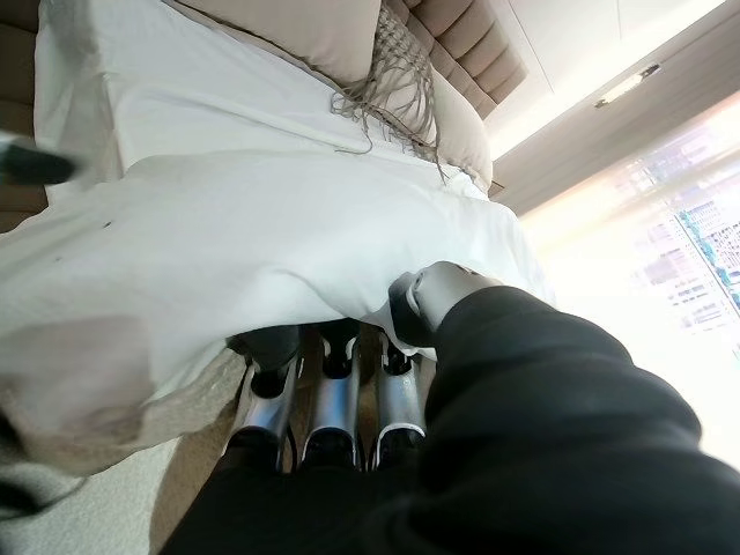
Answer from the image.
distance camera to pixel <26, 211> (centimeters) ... 49.5
